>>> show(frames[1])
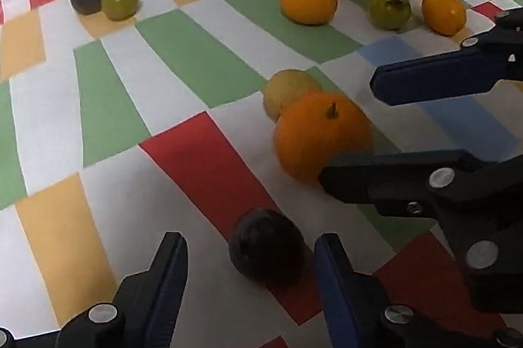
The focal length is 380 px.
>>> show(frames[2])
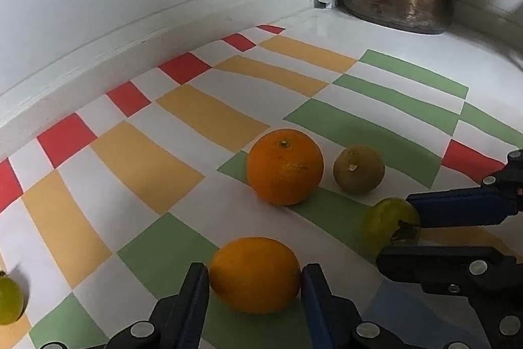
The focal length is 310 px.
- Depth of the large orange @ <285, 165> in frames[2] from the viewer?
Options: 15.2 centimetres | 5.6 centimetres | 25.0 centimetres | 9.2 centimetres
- 15.2 centimetres
